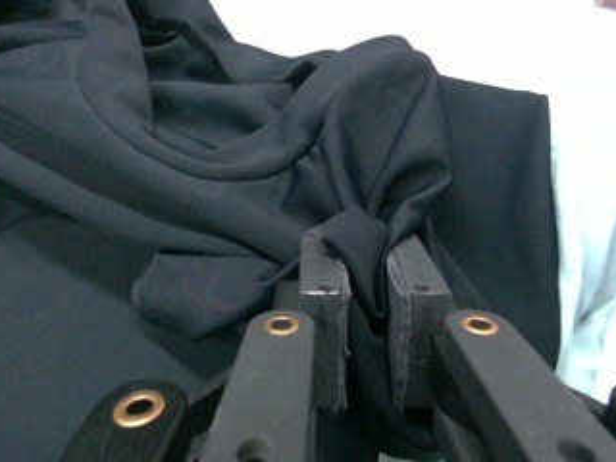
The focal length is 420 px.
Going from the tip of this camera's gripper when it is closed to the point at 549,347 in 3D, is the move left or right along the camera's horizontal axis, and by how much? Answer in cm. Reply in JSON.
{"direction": "right", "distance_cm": 4.3}

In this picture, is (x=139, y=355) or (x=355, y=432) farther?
(x=139, y=355)

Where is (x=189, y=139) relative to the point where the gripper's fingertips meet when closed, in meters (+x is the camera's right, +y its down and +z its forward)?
(-0.054, -0.039, 0.037)

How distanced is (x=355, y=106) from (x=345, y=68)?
0.056 feet

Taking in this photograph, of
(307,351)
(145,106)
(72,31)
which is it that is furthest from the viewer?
(72,31)

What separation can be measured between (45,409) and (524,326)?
0.119 m

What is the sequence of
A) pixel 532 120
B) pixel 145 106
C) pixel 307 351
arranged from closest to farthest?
pixel 307 351, pixel 532 120, pixel 145 106

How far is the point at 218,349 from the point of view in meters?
0.118

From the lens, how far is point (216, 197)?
0.359ft

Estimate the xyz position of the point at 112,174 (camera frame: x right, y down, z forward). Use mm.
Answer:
(-54, -16, 116)

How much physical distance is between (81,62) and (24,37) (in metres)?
0.030

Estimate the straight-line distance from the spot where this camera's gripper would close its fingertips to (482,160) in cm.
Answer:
4.4

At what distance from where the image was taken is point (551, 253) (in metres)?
0.096

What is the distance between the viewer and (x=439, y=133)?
0.317 feet

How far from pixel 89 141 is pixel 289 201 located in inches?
2.27

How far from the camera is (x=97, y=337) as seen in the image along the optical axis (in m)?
0.126

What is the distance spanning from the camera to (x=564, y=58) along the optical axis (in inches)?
10.21

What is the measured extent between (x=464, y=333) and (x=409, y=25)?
29.0cm

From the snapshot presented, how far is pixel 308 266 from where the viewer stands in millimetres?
85

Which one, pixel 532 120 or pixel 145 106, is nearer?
pixel 532 120

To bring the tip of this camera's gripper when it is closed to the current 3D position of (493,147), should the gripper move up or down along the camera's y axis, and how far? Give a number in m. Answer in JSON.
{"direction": "up", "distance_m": 0.029}

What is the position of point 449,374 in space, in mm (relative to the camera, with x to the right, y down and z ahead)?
(22, 22, 64)

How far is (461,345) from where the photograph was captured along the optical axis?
6.2cm

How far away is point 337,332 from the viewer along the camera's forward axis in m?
0.077

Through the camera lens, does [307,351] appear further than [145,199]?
No

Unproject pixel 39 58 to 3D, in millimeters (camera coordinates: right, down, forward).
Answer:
(-94, -60, 148)

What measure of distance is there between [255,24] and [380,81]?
24.6 cm
